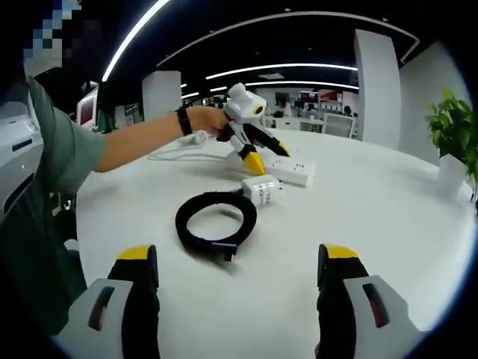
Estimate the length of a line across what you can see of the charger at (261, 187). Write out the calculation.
Actual span ≈ 4.1 cm
Edge pixels: (250, 178), (271, 197)
Span in the image = √((271 - 250)² + (197 - 178)²) = 28 px
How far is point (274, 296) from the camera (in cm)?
10.8
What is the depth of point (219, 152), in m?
0.530
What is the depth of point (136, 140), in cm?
27.9
